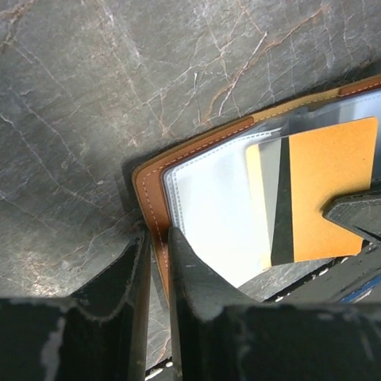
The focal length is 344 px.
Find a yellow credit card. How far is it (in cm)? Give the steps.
Location: (329, 187)
Edge pixels: (252, 202), (369, 185)
Size in pixels = √((369 - 252)² + (202 - 185)²) = 118 px
True size ≈ 5.5 cm
Depth = focal length · true size / size in pixels = 344 · 5.5 / 118 = 16.0 cm
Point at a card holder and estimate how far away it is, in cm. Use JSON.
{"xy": [148, 190], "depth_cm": 13.3}
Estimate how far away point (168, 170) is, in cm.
13.2
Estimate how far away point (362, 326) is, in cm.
3.2
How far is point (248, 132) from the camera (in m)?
0.140
